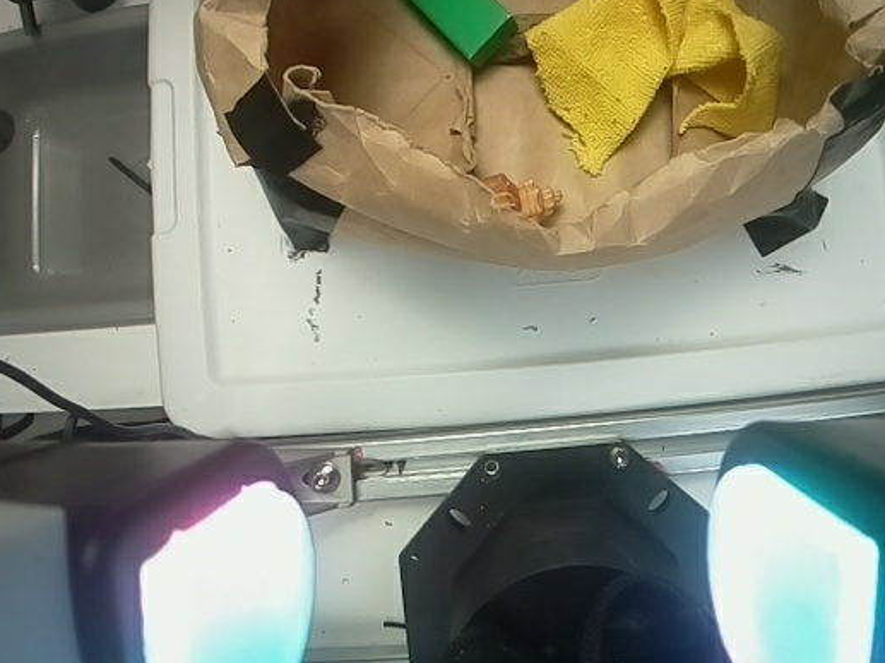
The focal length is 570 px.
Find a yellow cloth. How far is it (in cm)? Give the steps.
Location: (663, 19)
Endpoints: (540, 80), (758, 22)
Apparent size = sqrt((758 - 540)**2 + (80 - 22)**2) = 226 px
Actual size ~ 10.3 cm
Distance from the camera = focal length * actual size / apparent size = 570 * 10.3 / 226 = 26.0 cm
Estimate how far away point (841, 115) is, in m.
0.163
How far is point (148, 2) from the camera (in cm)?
31.0
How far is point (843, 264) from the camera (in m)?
0.287
